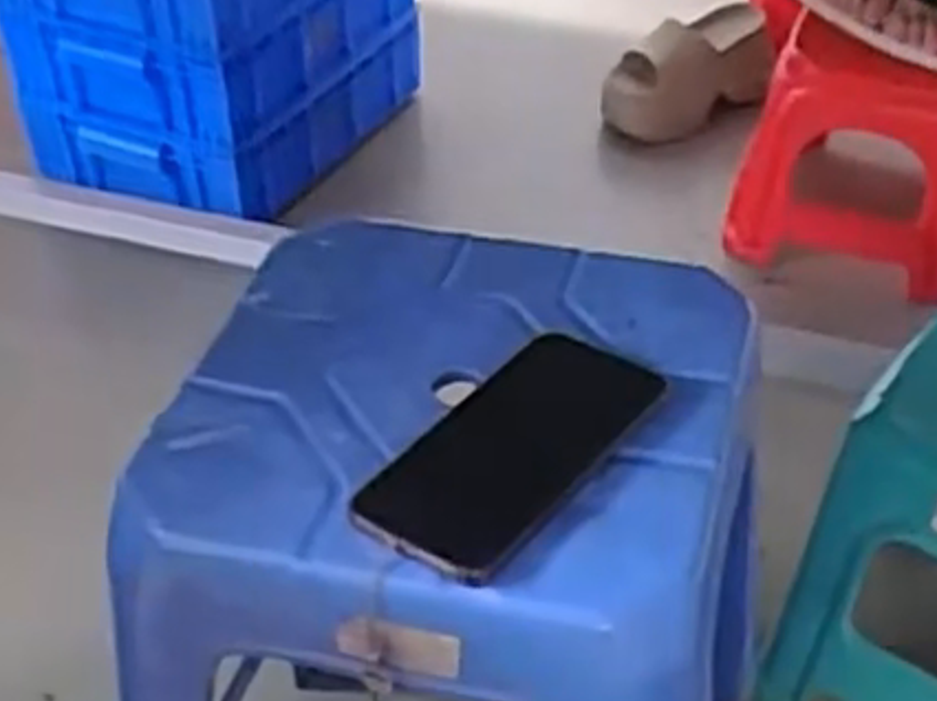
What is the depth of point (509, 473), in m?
0.635
